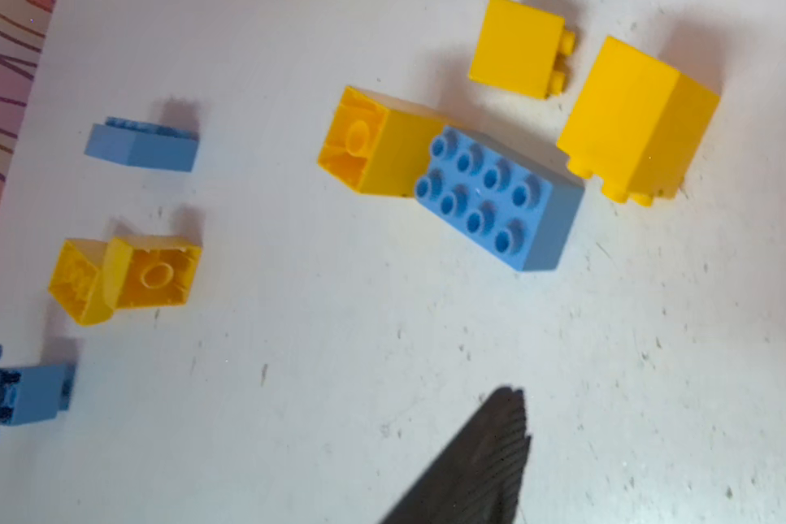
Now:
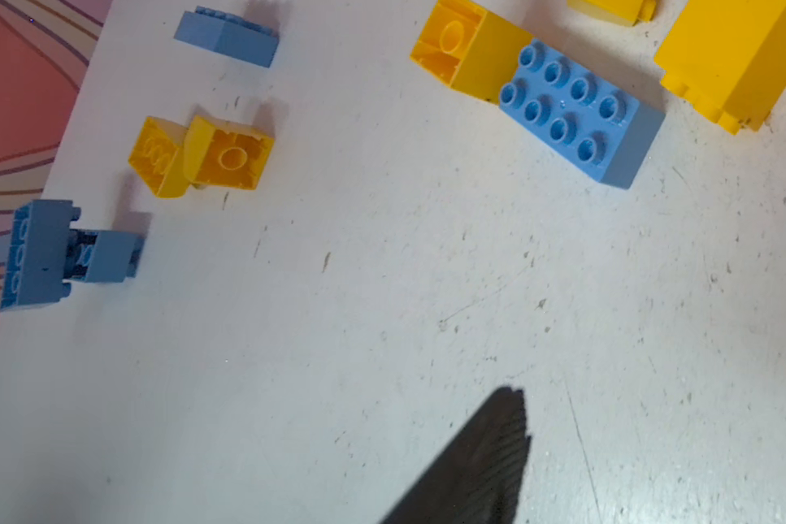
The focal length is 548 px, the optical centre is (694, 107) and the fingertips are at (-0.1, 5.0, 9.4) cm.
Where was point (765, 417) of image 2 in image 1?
[706, 494]
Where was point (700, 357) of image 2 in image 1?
[638, 439]
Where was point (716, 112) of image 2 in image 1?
[621, 194]
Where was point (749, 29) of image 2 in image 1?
[644, 106]
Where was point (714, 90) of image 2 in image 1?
[616, 173]
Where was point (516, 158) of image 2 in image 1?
[443, 248]
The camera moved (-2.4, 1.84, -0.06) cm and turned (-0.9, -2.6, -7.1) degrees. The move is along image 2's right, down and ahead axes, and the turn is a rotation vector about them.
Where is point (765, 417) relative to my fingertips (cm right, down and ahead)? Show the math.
Match in image 1: (706, 494)
Lens distortion: small
Corrected for the turn = (706, 494) rotated by (0.9, 2.6, 7.1) degrees = (684, 481)
Shift in x = 684 - 765 = -81 px
Pixels from centre = 684 - 694 = -10 px
Depth = (focal length × move right - pixels from centre × move ahead) / shift = (548 × (-2.4) - (-10) × (-0.06)) / (-81) = (-1315.2 - 0.6) / (-81) = -1315.8 / (-81) = 16.2 cm
Right of the camera ≈ 2.1 cm
Down from the camera ≈ 8.6 cm
Offset = (right, down, depth) - fingertips = (2.1, 8.6, 16.2) - (-0.1, 5.0, 9.4) = (2.2, 3.6, 6.8) cm
Would closing now pinch that exact spot? no
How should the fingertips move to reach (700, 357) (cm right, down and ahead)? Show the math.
Match in image 1: (638, 439)
Lens distortion: small
Corrected for the turn = (638, 439) rotated by (0.9, 2.6, 7.1) degrees = (624, 418)
Shift in x = 624 - 700 = -76 px
Pixels from centre = 624 - 694 = -70 px
Depth = (focal length × move right - pixels from centre × move ahead) / shift = (548 × (-2.4) - (-70) × (-0.06)) / (-76) = (-1315.2 - 4.2) / (-76) = -1319.4 / (-76) = 17.4 cm
Right of the camera ≈ 0.2 cm
Down from the camera ≈ 7.5 cm
Offset = (right, down, depth) - fingertips = (0.2, 7.5, 17.4) - (-0.1, 5.0, 9.4) = (0.3, 2.5, 8.0) cm
Would closing now pinch that exact spot? no
